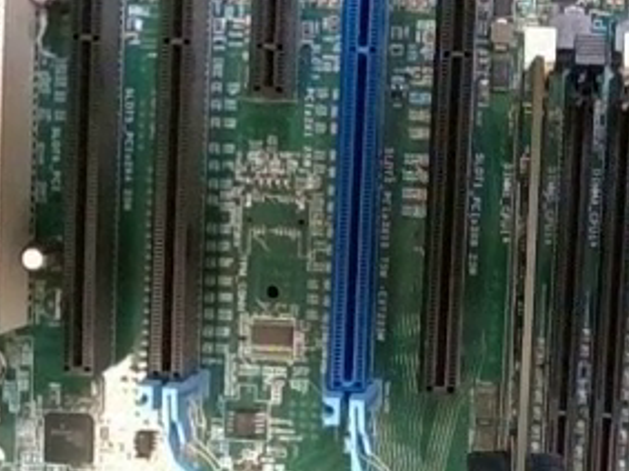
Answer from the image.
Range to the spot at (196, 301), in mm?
204 mm.

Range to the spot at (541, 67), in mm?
176 mm.

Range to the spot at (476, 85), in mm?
195 mm.

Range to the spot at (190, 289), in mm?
202 mm.

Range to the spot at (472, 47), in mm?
185 mm.

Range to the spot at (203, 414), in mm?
209 mm.

